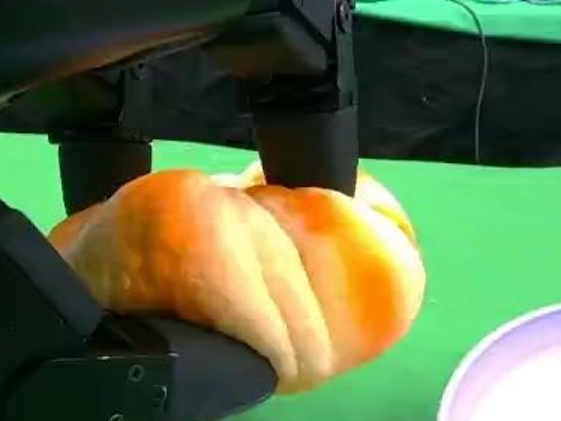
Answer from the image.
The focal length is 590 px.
(1) Estimate depth: the point at x=434, y=210. (Unit: millimetres)
Solution: 384 millimetres
(2) How far apart are the point at x=197, y=93 and the point at x=395, y=15 in real space, point to point? (Unit: millimetres)
Solution: 276 millimetres
(3) Could you tell me how far apart the point at x=434, y=210 and the point at x=522, y=60 really are? (Unit: millimetres)
Solution: 431 millimetres
(4) How much farther away does the point at x=522, y=60 sit than the point at x=471, y=397? (Unit: millimetres)
Solution: 529 millimetres
(5) Give the depth of the point at x=381, y=51 relative to the camera. (Unit: millimetres)
Solution: 741 millimetres
(6) How far is the point at x=554, y=375 from me, looking through this camera? (Unit: millimetres)
Solution: 220 millimetres
(7) camera to the point at x=197, y=93 distance pls
(Unit: millimetres)
Solution: 791 millimetres
